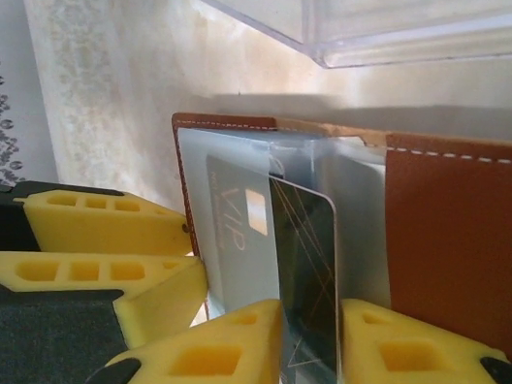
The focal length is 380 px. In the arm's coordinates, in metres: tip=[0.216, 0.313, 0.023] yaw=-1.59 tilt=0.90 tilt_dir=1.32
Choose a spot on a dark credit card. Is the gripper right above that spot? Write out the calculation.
Dark credit card: at (303, 256)
Where the gripper would land: (311, 317)
Gap right in the image: about -0.002 m
Gap up in the image: about 0.016 m
Image right, in the arm's axes = (cos(yaw), sin(yaw)) = (cos(-1.59), sin(-1.59)) = (-0.019, -1.000)
Image up, in the arm's axes = (-sin(yaw), cos(yaw)) = (1.000, -0.019)
Move = gap right * image right + gap up * image up = -0.002 * (-0.019, -1.000) + 0.016 * (1.000, -0.019) = (0.016, 0.002) m
Goal = tip + move = (0.216, 0.313) + (0.016, 0.002) = (0.232, 0.315) m
Distance to move = sqrt(0.016^2 + 0.002^2) = 0.016 m
Lined up (within 0.02 m)? 0.016 < 0.02, so yes
